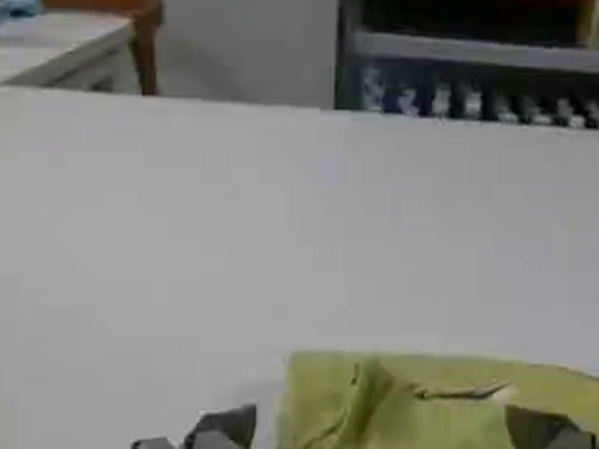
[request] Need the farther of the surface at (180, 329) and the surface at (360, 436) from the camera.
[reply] the surface at (180, 329)
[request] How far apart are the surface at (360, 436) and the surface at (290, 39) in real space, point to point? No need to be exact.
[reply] 173 cm
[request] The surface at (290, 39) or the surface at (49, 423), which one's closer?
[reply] the surface at (49, 423)
